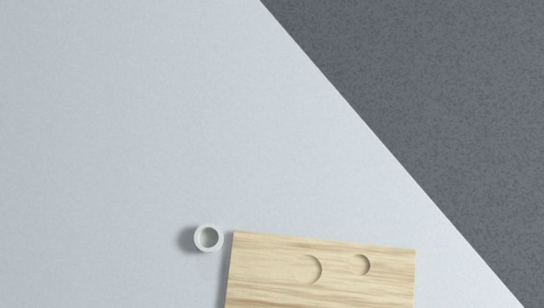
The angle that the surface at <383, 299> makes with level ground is 0°.
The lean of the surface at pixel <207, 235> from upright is 90°.
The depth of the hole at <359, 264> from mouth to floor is 0.2 inches.
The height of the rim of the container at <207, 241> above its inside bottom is 0.5 inches.
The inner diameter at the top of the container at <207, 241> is 0.9 inches.
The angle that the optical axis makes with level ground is 75°.
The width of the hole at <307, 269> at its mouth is 1.3 inches.
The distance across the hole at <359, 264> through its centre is 1.0 inches.
